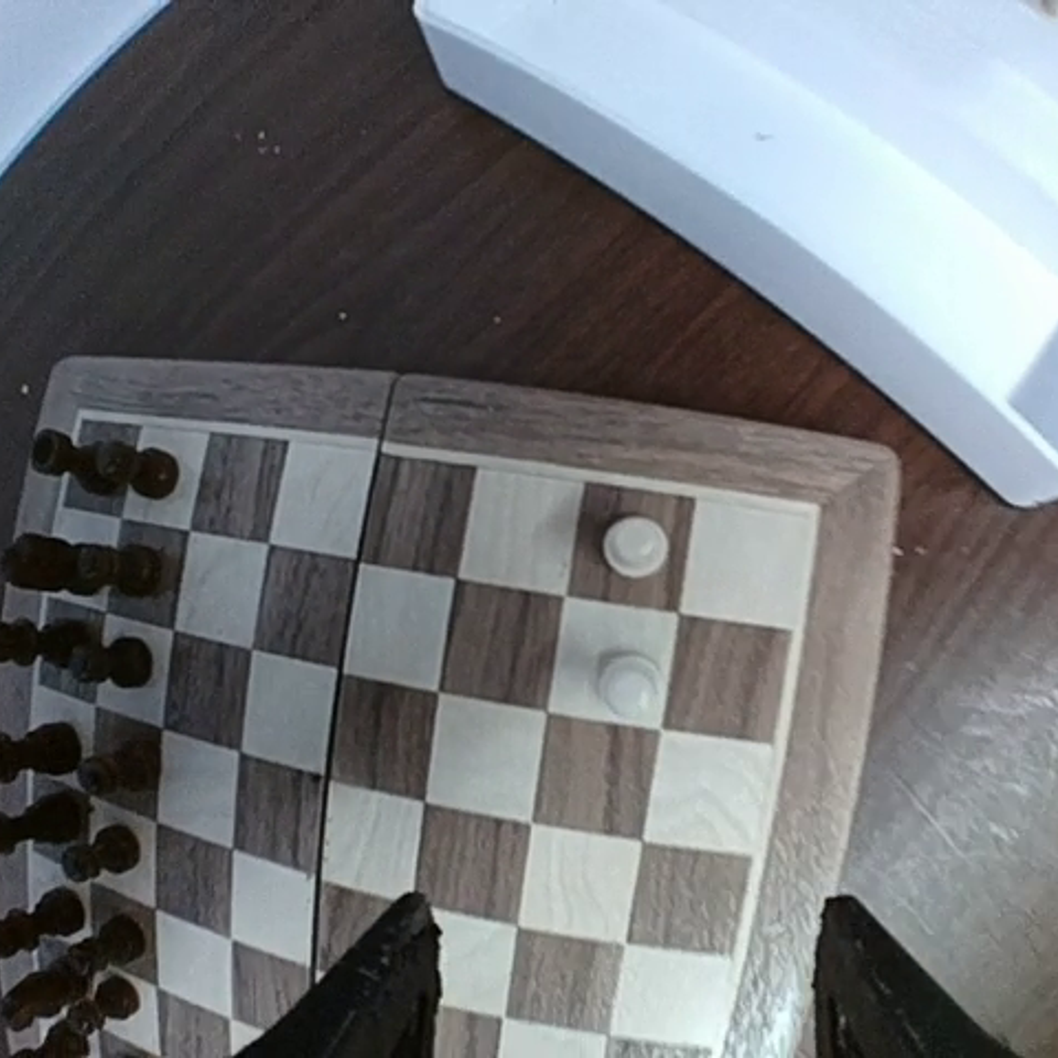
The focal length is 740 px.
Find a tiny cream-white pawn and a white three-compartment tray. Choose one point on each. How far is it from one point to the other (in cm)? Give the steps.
Tiny cream-white pawn: pixel (633, 545), depth ~ 18.6 cm
White three-compartment tray: pixel (986, 197), depth ~ 21.7 cm
Gap in the image plane ~ 17.4 cm
Depth gap = 21.7 - 18.6 = 3.1 cm
Total distance = sqrt(gap in the image plane**2 + depth gap**2) = sqrt(17.4**2 + 3.1**2) = 17.7 cm
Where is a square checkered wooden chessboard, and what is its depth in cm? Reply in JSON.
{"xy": [585, 847], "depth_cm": 18.5}
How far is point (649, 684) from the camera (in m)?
0.188
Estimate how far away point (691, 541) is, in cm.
19.3
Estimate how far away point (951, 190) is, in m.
0.225
